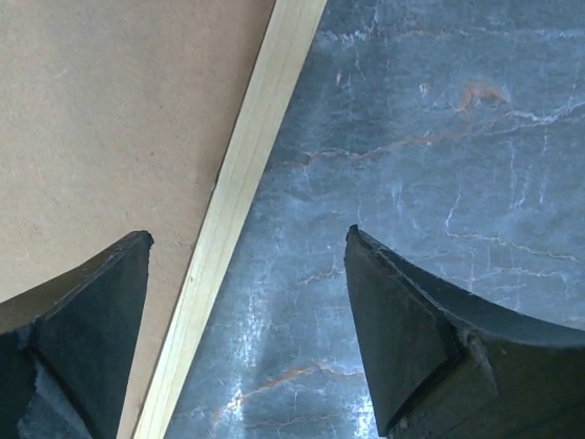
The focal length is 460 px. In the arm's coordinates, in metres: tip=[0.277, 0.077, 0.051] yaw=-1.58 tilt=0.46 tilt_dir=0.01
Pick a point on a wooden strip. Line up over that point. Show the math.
Wooden strip: pixel (235, 176)
Going straight down, the gripper lands at: (247, 185)
Gap right in the picture ≈ -0.005 m
Gap up in the picture ≈ 0.005 m
Picture right, in the arm's axes = (cos(yaw), sin(yaw)) = (cos(-1.58), sin(-1.58)) = (-0.009, -1.000)
Picture up, in the arm's axes = (-sin(yaw), cos(yaw)) = (1.000, -0.009)
Move = gap right * picture right + gap up * picture up = -0.005 * (-0.009, -1.000) + 0.005 * (1.000, -0.009) = (0.005, 0.005) m
Target = tip + move = (0.277, 0.077) + (0.005, 0.005) = (0.282, 0.082) m
Length of the move = sqrt(0.005^2 + 0.005^2) = 0.007 m
Lined up to begin with (within 0.02 m)? 0.007 < 0.02, so yes
